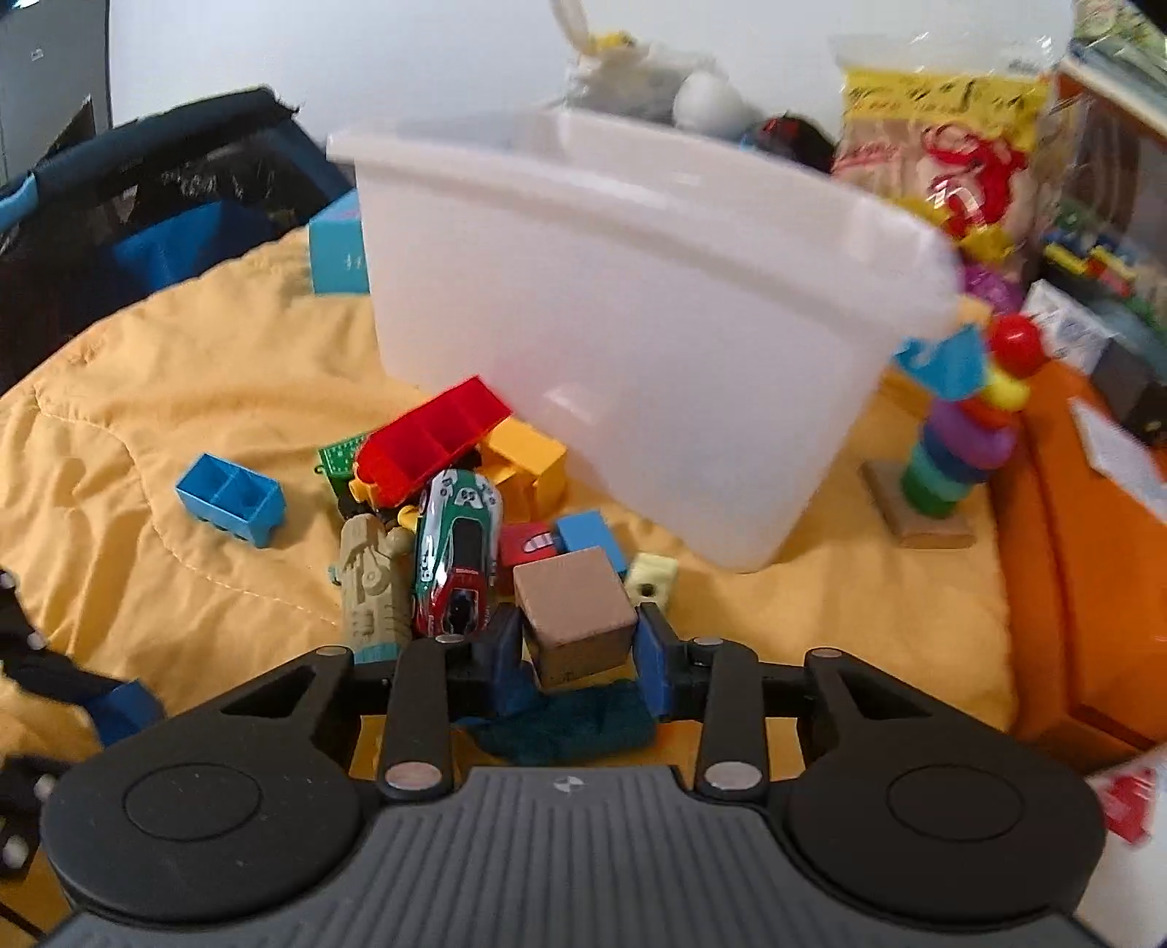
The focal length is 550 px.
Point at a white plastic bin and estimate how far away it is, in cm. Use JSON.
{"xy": [694, 311], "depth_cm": 16.2}
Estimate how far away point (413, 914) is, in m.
0.03
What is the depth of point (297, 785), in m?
0.05
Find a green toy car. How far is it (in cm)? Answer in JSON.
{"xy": [459, 524], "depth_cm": 18.5}
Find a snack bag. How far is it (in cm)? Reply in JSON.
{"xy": [946, 146], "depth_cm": 34.2}
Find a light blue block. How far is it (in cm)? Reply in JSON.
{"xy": [581, 531], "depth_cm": 21.5}
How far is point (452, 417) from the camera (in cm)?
21.4
